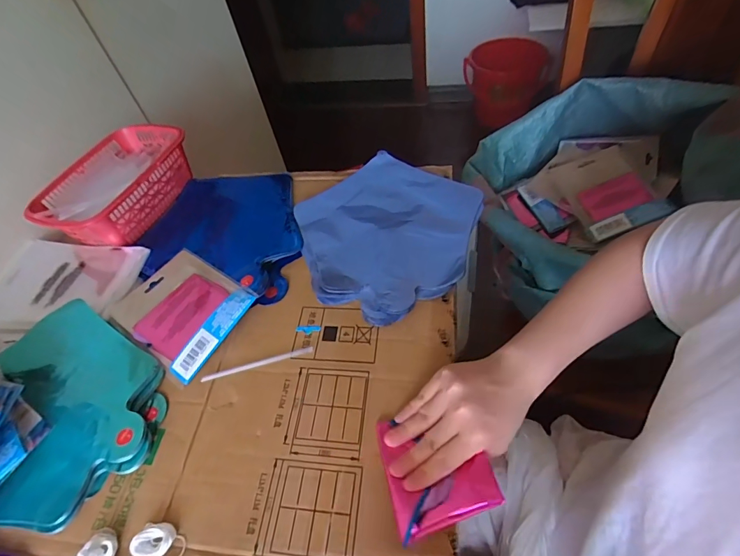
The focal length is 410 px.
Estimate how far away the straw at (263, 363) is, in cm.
42.1
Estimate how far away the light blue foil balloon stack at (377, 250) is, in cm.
52.3
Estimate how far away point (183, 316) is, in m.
0.456
